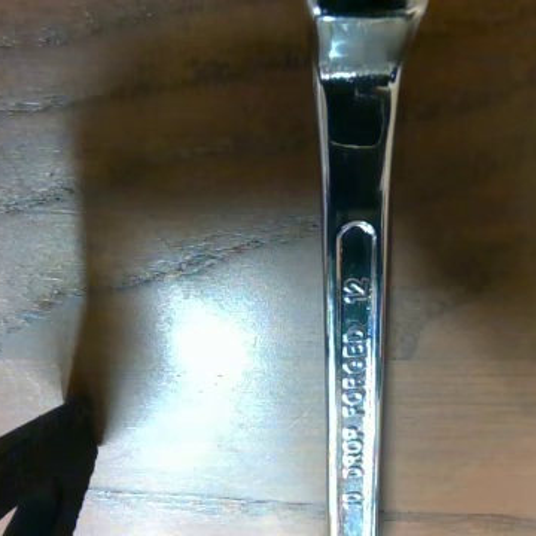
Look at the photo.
- alignment move for the shiny steel wrench? Measure in cm. Round it.
- Right by 1 centimetre, then up by 7 centimetres.
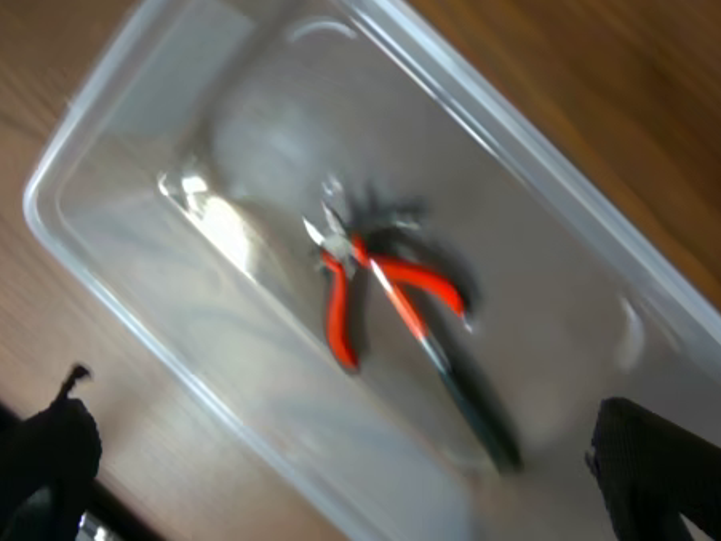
- alignment move for the container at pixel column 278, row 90? Measure in cm. Round it.
- Left by 4 centimetres, then up by 3 centimetres.
